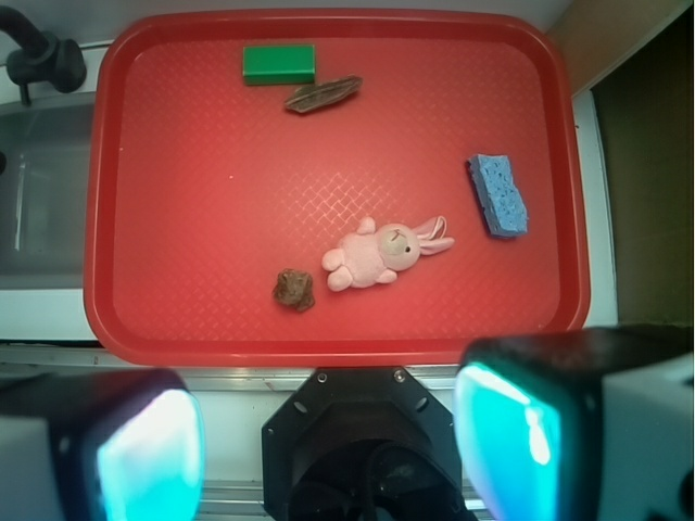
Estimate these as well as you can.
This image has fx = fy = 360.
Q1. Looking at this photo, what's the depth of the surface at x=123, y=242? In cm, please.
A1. 28.6 centimetres.

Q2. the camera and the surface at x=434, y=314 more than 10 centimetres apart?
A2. Yes.

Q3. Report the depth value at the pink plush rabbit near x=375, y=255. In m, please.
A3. 0.268 metres.

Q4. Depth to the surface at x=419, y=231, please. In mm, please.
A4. 287 millimetres.

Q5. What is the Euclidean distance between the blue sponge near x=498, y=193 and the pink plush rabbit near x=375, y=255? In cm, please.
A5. 11.1 centimetres.

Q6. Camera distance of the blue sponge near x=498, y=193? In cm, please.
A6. 27.8 centimetres.

